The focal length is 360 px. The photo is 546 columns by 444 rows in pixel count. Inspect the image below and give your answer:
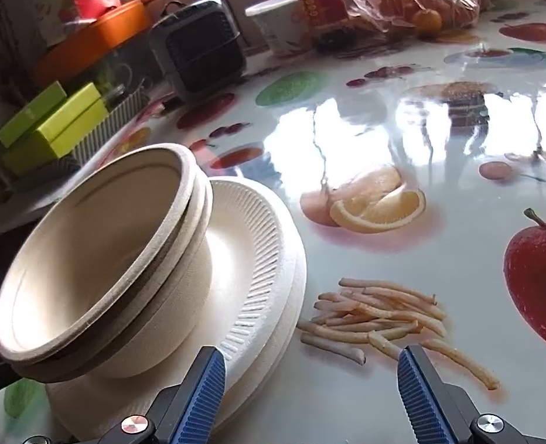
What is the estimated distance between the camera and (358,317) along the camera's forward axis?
0.155 metres

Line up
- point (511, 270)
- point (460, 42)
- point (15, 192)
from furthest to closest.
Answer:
point (15, 192) → point (460, 42) → point (511, 270)

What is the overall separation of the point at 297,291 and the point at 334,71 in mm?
319

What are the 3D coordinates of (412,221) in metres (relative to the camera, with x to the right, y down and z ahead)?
(0.074, -0.001, 0.183)

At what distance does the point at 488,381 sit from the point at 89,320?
0.143m

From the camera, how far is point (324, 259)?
7.39 inches

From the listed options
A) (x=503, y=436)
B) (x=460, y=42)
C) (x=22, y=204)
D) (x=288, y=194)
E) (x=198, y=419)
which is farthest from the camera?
(x=22, y=204)

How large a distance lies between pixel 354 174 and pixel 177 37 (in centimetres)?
34.5

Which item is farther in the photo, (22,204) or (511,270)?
(22,204)

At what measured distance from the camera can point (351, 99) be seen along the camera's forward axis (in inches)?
12.45

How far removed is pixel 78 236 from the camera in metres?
0.196

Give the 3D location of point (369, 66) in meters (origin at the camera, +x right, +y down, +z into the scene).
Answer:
(0.104, -0.177, 0.369)

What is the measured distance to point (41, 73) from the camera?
682 millimetres

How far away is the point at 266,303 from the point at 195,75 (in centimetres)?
41.2

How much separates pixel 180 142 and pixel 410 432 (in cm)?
37.3

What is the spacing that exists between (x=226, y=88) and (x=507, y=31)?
0.395m

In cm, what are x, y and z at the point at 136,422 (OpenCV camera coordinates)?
(-3.5, 4.8, 7.5)

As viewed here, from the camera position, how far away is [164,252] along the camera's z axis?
0.120 meters

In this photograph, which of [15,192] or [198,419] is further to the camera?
[15,192]

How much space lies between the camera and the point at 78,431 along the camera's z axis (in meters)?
0.139

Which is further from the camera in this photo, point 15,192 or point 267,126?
point 15,192

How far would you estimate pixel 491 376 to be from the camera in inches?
4.31

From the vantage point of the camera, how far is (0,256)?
0.902 meters
